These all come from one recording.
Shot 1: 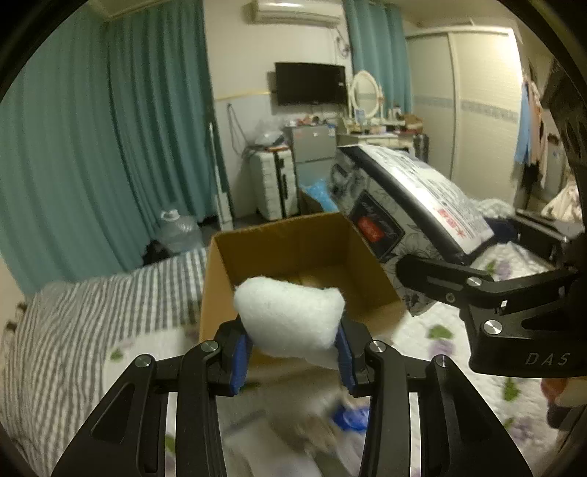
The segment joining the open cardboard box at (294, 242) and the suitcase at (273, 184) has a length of 1.43 m.
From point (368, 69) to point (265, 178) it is 1.67 m.
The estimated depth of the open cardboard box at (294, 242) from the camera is 0.35 m.
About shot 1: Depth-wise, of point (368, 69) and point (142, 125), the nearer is point (142, 125).
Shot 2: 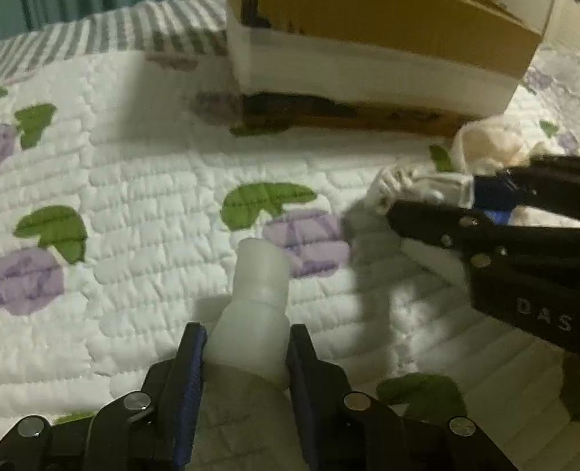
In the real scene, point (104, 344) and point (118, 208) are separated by 0.07 m, point to point.
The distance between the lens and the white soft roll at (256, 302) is 0.11 m.
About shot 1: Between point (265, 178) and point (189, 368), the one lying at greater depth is point (265, 178).
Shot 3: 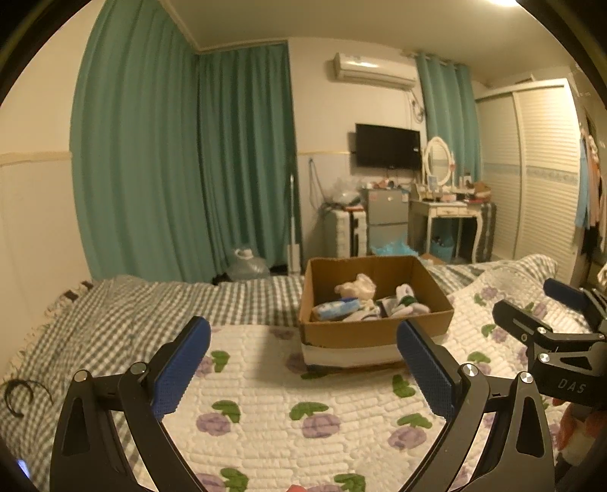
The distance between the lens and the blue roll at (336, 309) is 0.36 m.
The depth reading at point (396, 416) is 0.23 m.
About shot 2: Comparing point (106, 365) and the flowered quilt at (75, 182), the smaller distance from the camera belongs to point (106, 365).
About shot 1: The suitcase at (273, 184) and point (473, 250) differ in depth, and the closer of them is point (473, 250).
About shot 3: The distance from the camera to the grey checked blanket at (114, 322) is 0.35 m.
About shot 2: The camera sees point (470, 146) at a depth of 0.19 m.
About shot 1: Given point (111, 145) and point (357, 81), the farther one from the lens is point (357, 81).
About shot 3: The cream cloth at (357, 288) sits 0.40 m from the camera.
